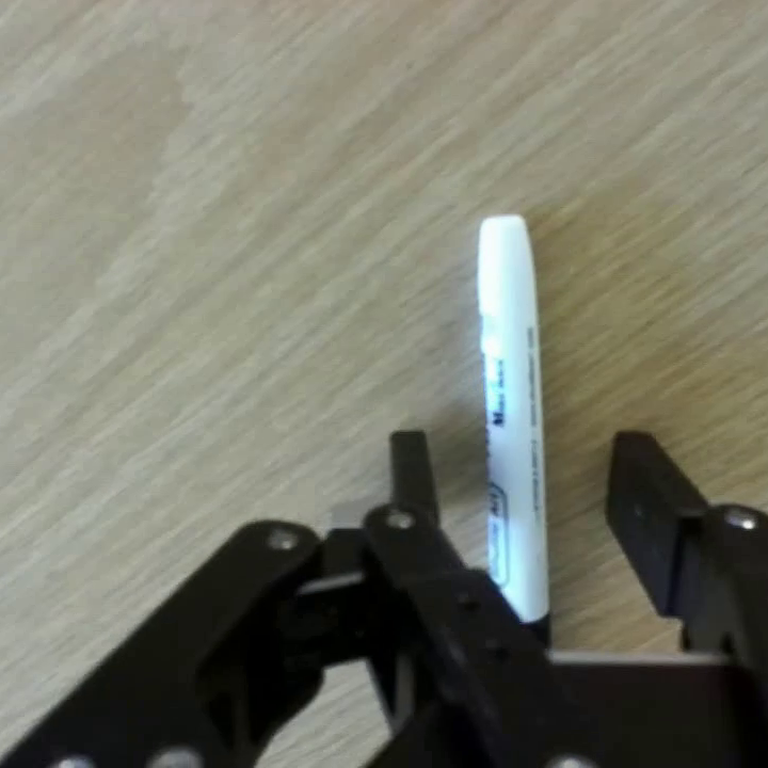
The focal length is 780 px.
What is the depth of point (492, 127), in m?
0.157
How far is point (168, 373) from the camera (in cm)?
17.5
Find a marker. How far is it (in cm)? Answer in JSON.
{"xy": [517, 537], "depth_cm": 17.0}
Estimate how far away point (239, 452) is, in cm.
18.0
